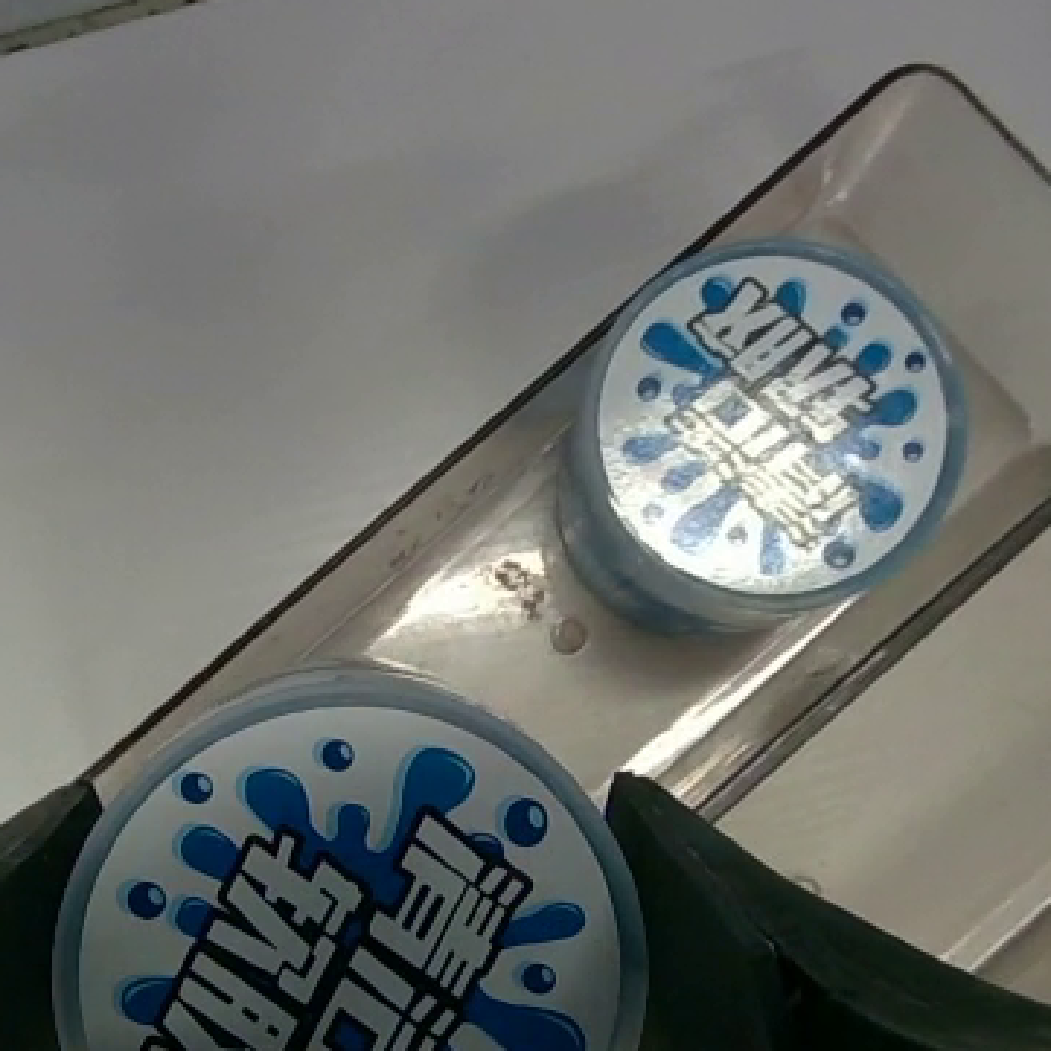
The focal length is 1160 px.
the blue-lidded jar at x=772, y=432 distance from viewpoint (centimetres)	19
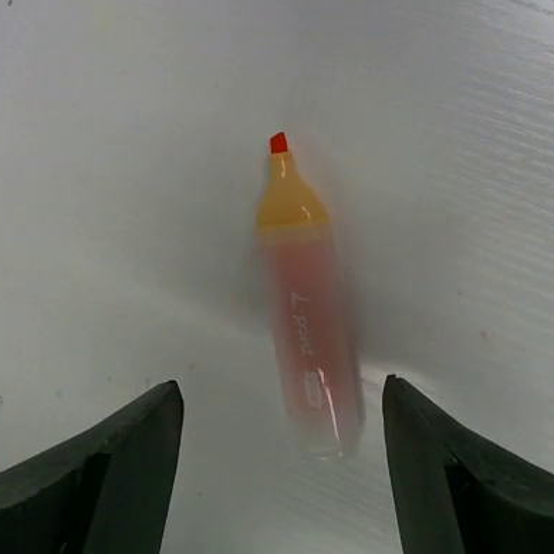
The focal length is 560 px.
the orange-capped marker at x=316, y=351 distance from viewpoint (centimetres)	18
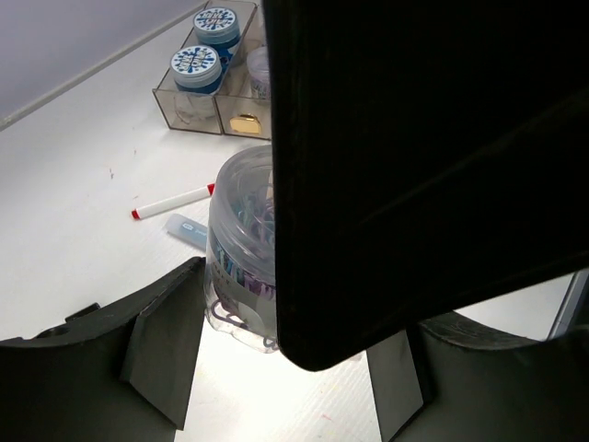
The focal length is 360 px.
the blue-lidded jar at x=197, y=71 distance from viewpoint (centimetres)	45
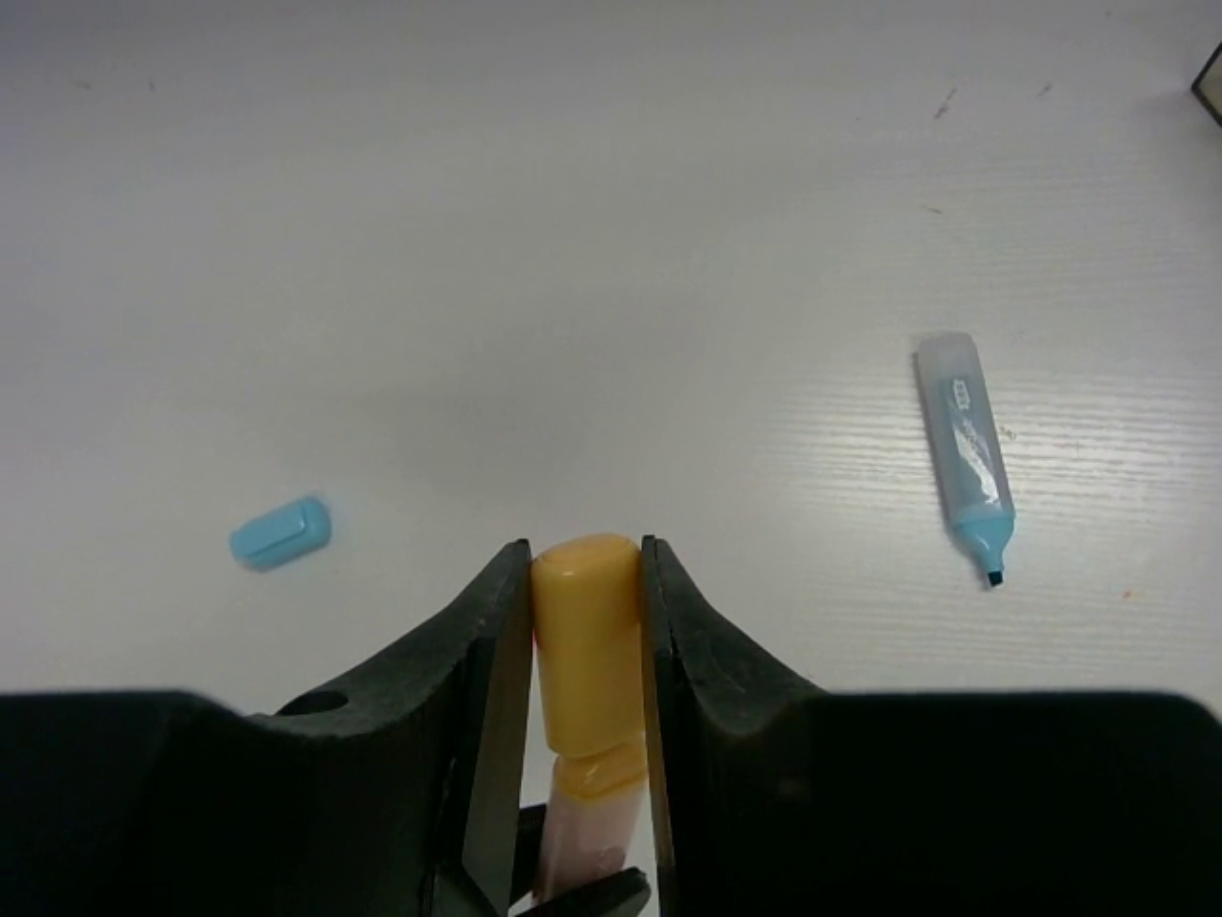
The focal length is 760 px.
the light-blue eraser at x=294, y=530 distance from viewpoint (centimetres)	36
